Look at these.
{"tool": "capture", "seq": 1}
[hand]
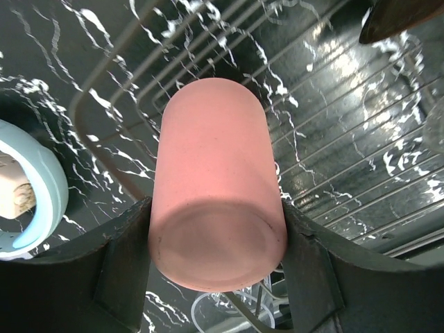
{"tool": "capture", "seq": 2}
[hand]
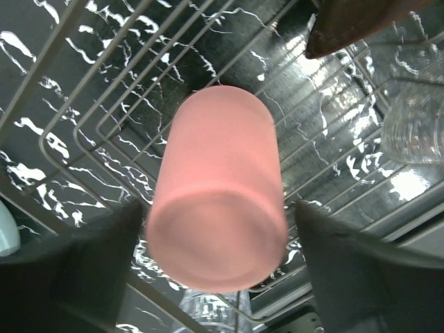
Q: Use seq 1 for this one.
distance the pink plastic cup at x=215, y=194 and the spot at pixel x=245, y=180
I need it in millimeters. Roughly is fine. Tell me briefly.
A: I'd say 15 mm.
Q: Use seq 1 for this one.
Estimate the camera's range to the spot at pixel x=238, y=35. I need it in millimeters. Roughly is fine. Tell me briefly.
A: 241 mm from the camera.
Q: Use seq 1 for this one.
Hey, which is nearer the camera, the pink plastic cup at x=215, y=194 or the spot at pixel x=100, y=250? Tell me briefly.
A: The spot at pixel x=100, y=250, I think.
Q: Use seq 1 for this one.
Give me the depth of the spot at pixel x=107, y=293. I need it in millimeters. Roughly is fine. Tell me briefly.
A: Roughly 77 mm.
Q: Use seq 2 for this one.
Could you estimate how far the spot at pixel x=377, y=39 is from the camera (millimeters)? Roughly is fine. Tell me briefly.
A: Maybe 211 mm.
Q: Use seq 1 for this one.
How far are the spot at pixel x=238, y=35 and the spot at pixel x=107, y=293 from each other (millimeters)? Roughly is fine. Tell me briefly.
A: Roughly 231 mm.
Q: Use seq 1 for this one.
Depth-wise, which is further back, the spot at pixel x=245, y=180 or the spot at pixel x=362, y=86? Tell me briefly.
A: The spot at pixel x=362, y=86 is more distant.
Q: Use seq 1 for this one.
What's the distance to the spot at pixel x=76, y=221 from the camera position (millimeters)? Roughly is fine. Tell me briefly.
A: It's roughly 372 mm from the lens.
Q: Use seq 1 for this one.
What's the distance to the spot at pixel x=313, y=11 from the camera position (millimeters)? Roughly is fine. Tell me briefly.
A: It's roughly 223 mm from the lens.
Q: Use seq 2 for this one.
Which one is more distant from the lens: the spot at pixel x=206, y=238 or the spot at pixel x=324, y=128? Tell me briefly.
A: The farther one is the spot at pixel x=324, y=128.
